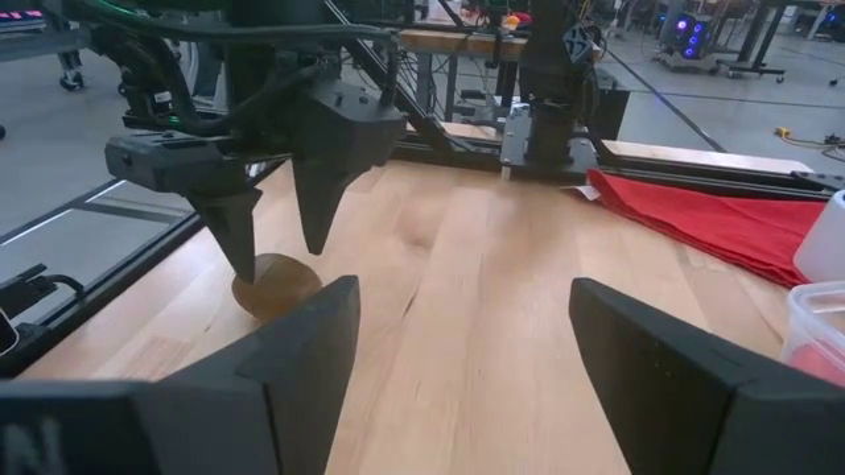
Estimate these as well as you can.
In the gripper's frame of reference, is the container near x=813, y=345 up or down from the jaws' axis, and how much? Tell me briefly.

That's 9.6 centimeters down, gripper frame.

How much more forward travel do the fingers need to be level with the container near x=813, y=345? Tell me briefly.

Estimated 11.7 centimeters.

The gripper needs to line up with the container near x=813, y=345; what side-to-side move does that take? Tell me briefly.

22.3 centimeters to the right, roughly.

